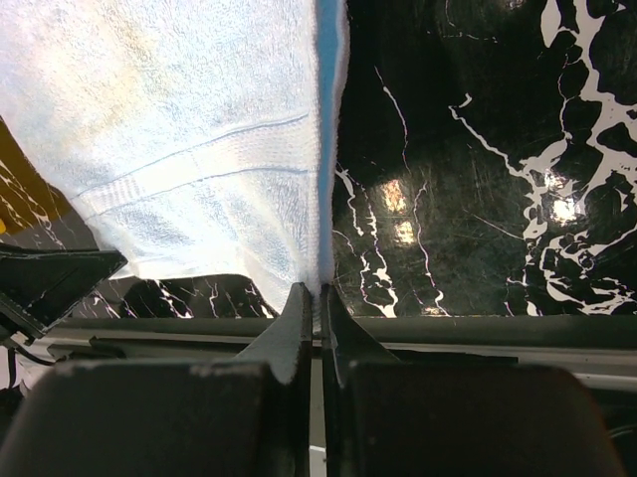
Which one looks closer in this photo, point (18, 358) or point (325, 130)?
point (325, 130)

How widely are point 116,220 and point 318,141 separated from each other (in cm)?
20.6

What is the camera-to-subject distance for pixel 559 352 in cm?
21.7

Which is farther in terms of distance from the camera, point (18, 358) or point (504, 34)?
point (18, 358)

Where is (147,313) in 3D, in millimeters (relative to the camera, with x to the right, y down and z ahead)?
(-181, 74, 403)

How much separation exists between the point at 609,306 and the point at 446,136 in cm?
11.8

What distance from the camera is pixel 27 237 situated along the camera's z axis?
0.43 metres

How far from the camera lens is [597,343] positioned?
0.669ft

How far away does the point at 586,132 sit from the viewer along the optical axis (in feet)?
0.52

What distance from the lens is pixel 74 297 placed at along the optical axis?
315 millimetres

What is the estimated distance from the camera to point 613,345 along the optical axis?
7.90 inches

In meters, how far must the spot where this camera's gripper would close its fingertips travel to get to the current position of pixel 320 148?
0.08

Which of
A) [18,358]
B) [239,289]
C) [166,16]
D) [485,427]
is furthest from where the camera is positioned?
[18,358]

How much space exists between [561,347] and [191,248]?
0.820ft

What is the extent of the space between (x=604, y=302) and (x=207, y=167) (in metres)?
0.23

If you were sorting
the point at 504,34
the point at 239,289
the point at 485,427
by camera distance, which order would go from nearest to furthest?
the point at 485,427 → the point at 504,34 → the point at 239,289

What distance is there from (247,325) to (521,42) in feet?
0.91

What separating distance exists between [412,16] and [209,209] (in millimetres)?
167

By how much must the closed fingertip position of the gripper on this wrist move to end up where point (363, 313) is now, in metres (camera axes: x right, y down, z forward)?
(0.030, 0.029, 0.118)

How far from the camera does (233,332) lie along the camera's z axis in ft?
1.15

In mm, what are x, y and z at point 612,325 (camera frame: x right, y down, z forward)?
(147, 42, 195)

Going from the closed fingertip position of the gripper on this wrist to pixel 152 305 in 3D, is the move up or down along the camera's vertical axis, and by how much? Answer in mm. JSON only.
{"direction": "down", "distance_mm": 44}

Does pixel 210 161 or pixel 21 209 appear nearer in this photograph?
pixel 210 161

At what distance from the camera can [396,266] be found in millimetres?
235

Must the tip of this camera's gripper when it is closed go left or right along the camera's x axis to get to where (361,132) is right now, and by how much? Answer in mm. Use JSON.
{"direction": "right", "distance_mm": 22}

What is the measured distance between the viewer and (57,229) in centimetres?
39.4

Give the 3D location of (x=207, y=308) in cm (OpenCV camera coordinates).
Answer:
(-10.3, 5.9, 34.8)
